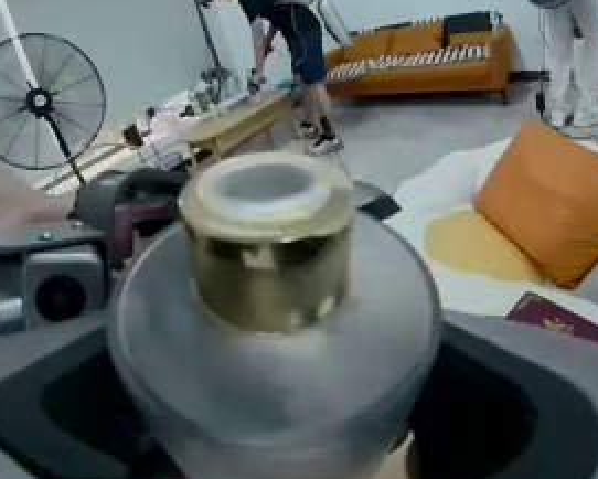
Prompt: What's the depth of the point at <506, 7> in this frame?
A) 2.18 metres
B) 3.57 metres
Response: A)

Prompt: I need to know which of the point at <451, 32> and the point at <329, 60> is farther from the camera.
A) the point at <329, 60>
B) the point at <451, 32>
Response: A)

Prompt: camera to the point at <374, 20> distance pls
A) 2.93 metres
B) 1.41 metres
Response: A)

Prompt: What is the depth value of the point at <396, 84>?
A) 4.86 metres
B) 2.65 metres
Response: B)

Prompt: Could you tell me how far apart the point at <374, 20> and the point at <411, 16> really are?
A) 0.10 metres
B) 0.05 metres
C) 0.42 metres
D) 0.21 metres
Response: C)

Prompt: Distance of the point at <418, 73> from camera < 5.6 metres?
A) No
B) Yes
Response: B)

